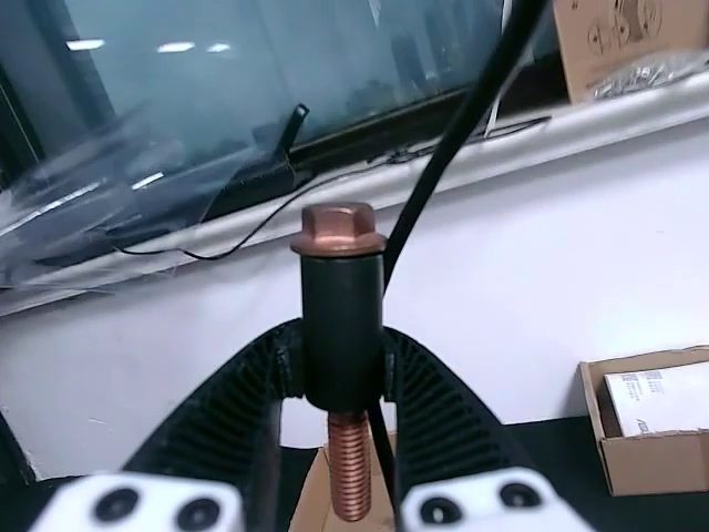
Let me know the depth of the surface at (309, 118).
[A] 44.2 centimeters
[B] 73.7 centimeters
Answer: A
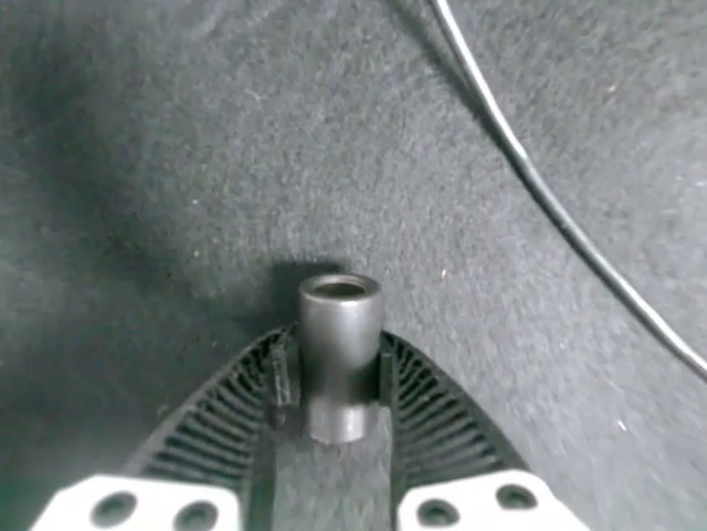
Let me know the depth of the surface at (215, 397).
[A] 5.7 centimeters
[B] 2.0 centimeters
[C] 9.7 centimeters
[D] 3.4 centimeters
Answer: C
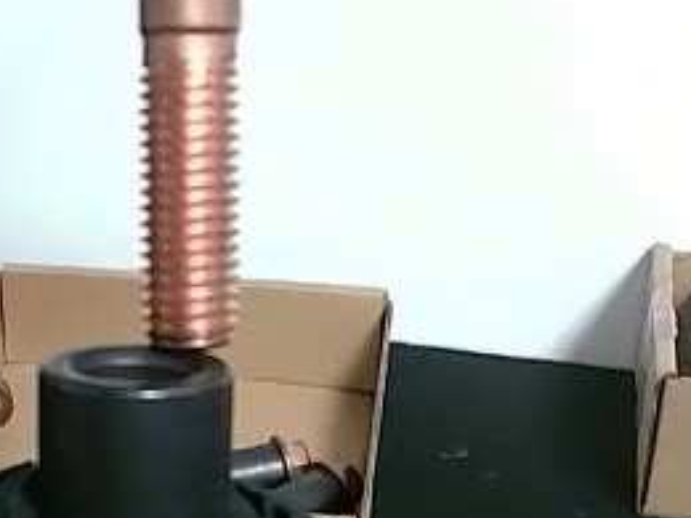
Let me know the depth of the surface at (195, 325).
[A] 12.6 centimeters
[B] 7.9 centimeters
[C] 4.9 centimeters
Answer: A
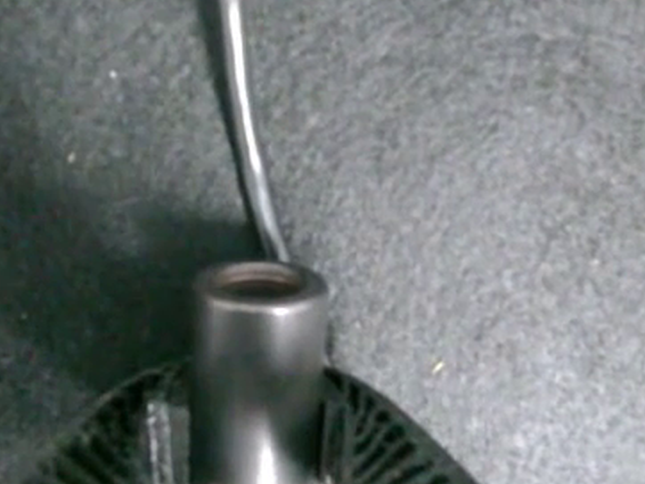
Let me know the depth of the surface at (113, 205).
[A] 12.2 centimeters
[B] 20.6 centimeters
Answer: A
